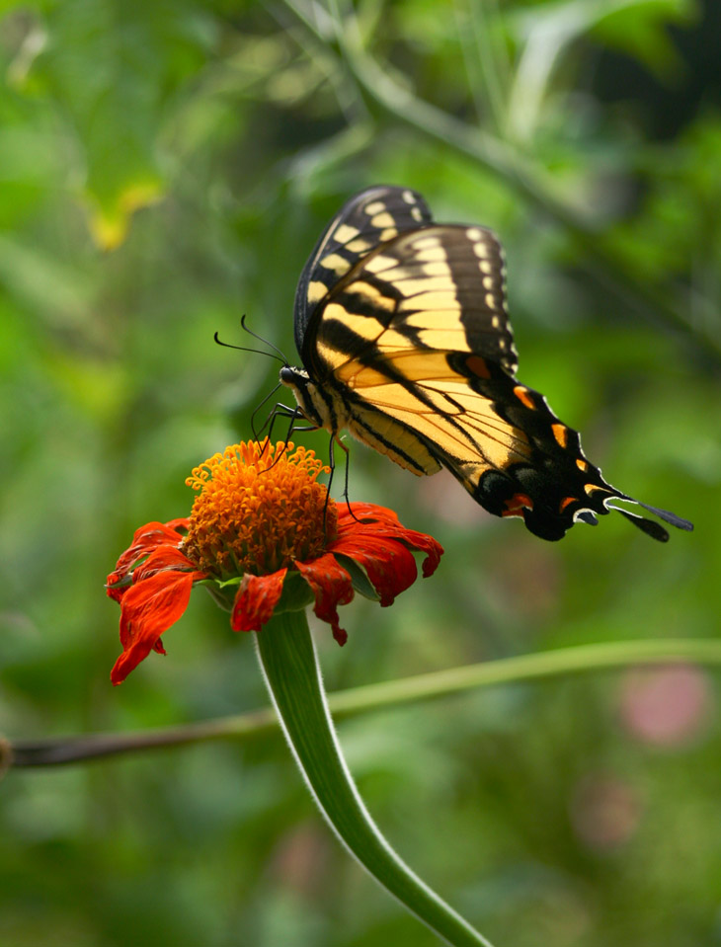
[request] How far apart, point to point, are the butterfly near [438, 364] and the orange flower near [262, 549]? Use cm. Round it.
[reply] 6cm
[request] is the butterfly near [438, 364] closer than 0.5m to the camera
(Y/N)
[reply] Y
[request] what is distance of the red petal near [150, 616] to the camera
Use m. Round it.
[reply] 0.21m
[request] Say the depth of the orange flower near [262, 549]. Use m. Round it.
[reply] 0.23m
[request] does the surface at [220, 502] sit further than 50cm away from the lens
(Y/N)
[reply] N
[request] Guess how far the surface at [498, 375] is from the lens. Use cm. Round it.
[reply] 26cm
